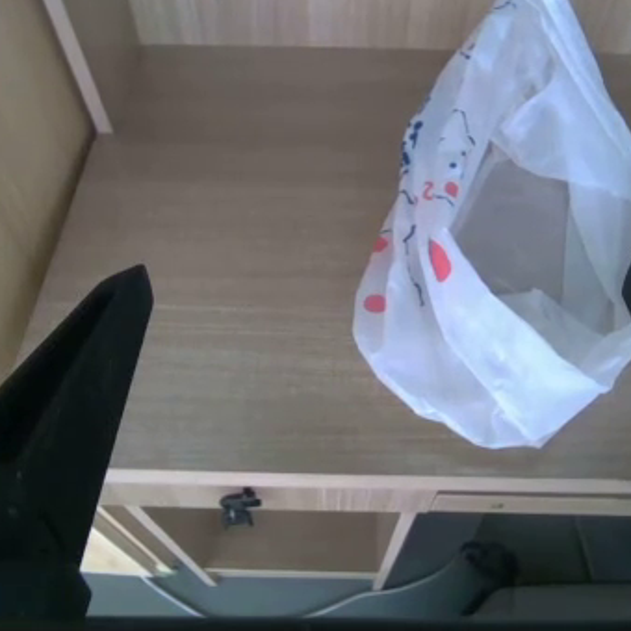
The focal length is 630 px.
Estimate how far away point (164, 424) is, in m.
0.43
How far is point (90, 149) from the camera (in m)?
0.59
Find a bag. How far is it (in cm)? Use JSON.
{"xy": [496, 333], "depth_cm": 36.5}
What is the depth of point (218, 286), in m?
0.49
